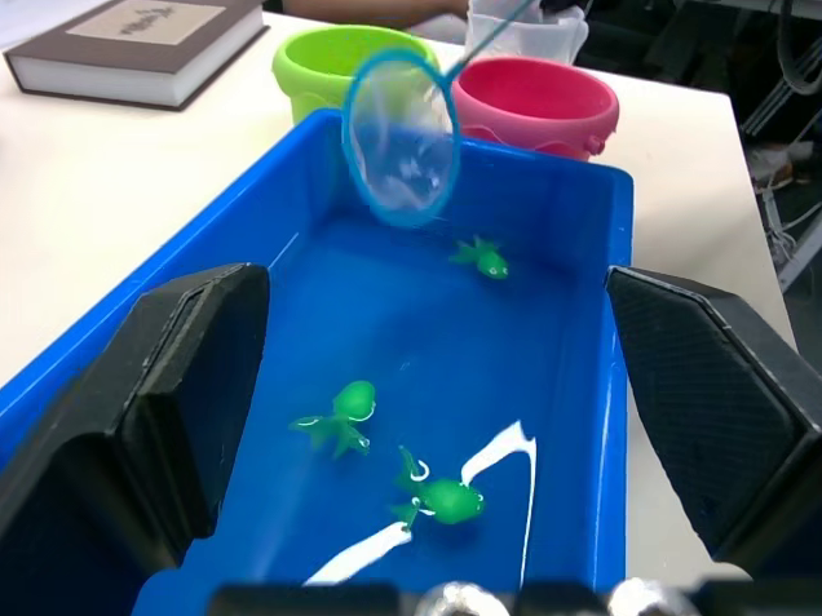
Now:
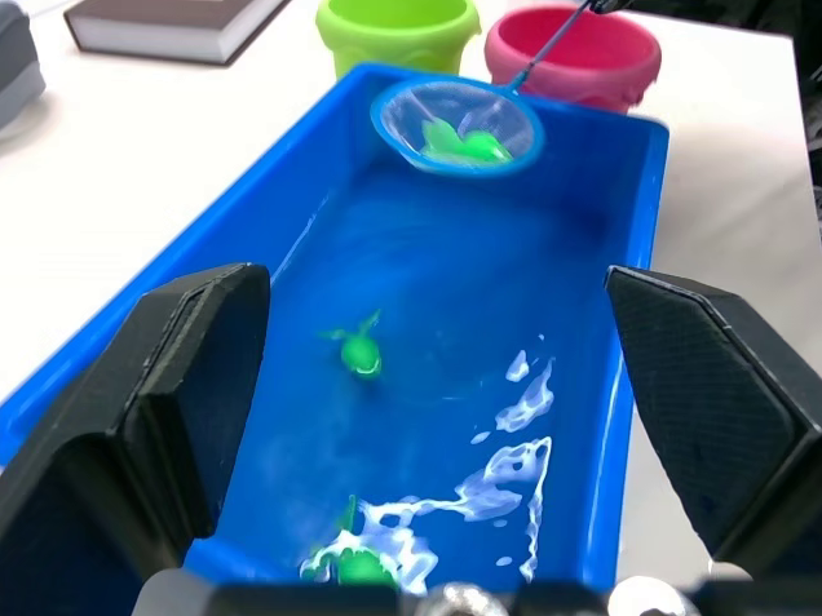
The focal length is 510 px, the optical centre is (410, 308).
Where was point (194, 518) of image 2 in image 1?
on the gripper
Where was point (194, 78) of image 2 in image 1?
[145, 122]
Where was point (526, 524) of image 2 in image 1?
hidden
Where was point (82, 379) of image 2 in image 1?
on the gripper
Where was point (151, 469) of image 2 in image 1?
on the gripper
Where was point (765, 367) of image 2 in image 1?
on the gripper
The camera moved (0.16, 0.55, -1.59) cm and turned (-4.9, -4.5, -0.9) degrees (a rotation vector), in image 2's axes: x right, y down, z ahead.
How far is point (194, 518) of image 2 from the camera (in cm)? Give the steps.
Match in image 1: it moves with the camera, so can't triangulate
Depth by eye ≈ 6.7 cm
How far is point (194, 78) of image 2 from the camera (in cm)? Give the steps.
Match in image 1: (145, 122)
Lens distortion: small
With the camera's turn undone = (145, 122) rotated by (4.9, 4.5, 0.9) degrees = (189, 75)
Disparity in x = 189 - 194 = -5 px, too small to triangulate
Depth by eye ≈ 47.7 cm
